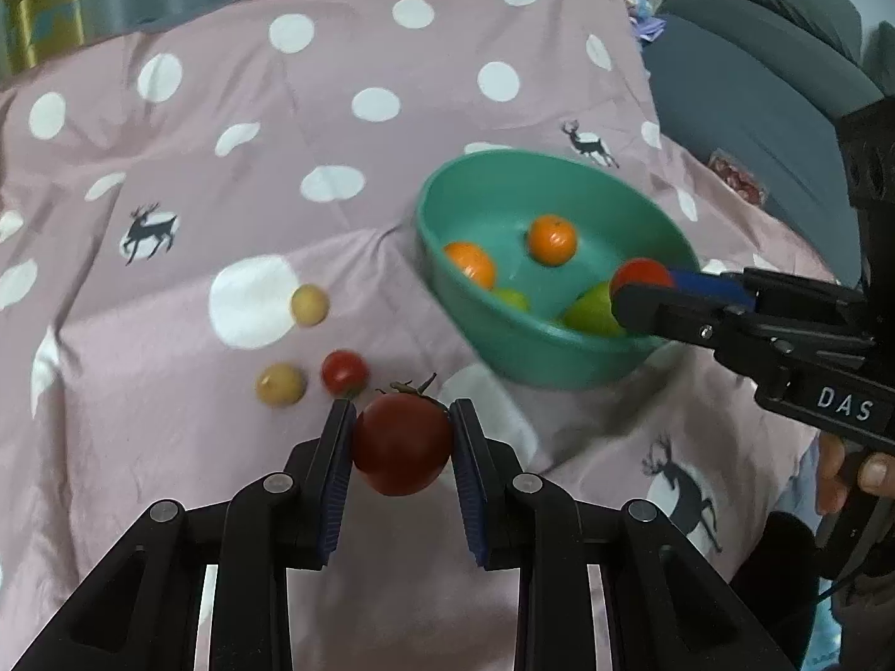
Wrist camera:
Is the small yellow fruit @ [311, 303] more than 60 mm wide from edge to edge? True or false?
Answer:
False
To put the green bowl @ [486, 198] where the small yellow fruit @ [311, 303] is, should it go right or left in the photo?
Answer:
Left
does moving the dark red tomato @ [401, 446] to the green bowl @ [486, 198] mean bringing it closer to the camera or farther from the camera?
Answer:
Farther
i need to know: does the dark red tomato @ [401, 446] go farther from the camera or closer to the camera when it's moved to the small yellow fruit @ [311, 303]?
Answer:
Farther
The small yellow fruit @ [311, 303] doesn't move. Which direction in the frame, up or down, does the dark red tomato @ [401, 446] have to travel to reach it?
Answer:
Up
in the photo, does the green bowl @ [486, 198] have to go down or up to get to the small yellow fruit @ [311, 303]?
Answer:
Down
